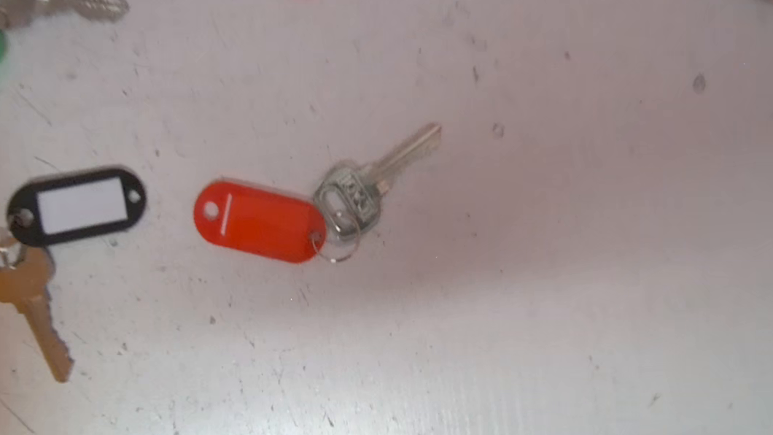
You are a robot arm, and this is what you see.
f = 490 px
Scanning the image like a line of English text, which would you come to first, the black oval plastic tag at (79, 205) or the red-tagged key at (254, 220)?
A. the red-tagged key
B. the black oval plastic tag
B

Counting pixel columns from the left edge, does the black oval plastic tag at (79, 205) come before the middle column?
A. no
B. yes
B

